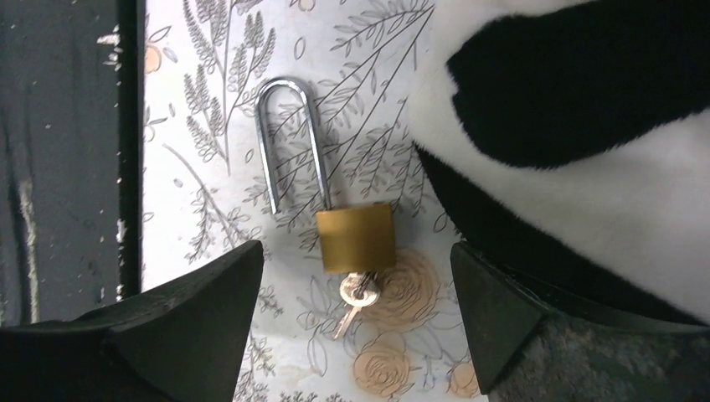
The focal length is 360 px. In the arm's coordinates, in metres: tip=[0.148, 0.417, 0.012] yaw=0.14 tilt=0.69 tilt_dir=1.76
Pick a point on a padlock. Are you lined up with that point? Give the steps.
Padlock: at (356, 228)
Where the gripper would land if it went straight down: (356, 249)
Error right in the image ≈ 0.001 m
Error up in the image ≈ 0.012 m
Image right, in the arm's axes = (cos(yaw), sin(yaw)) = (cos(0.14), sin(0.14)) = (0.990, 0.140)
Image up, in the arm's axes = (-sin(yaw), cos(yaw)) = (-0.140, 0.990)
Move = error right · image right + error up · image up = 0.001 · (0.990, 0.140) + 0.012 · (-0.140, 0.990) = (-0.001, 0.012) m
Goal = tip + move = (0.148, 0.417) + (-0.001, 0.012) = (0.147, 0.429) m
Length of the move = √((-0.001)² + 0.012²) = 0.012 m
Lined up (within 0.02 m)? 0.012 < 0.02, so yes
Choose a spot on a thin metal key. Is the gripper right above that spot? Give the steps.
Thin metal key: at (358, 289)
Where the gripper would land if it went straight down: (356, 249)
Error right in the image ≈ 0.001 m
Error up in the image ≈ -0.019 m
Image right, in the arm's axes = (cos(yaw), sin(yaw)) = (cos(0.14), sin(0.14)) = (0.990, 0.140)
Image up, in the arm's axes = (-sin(yaw), cos(yaw)) = (-0.140, 0.990)
Move = error right · image right + error up · image up = 0.001 · (0.990, 0.140) + (-0.019) · (-0.140, 0.990) = (0.004, -0.019) m
Goal = tip + move = (0.148, 0.417) + (0.004, -0.019) = (0.152, 0.398) m
Length of the move = √(0.004² + (-0.019)²) = 0.019 m
Lined up (within 0.02 m)? 0.019 < 0.02, so yes
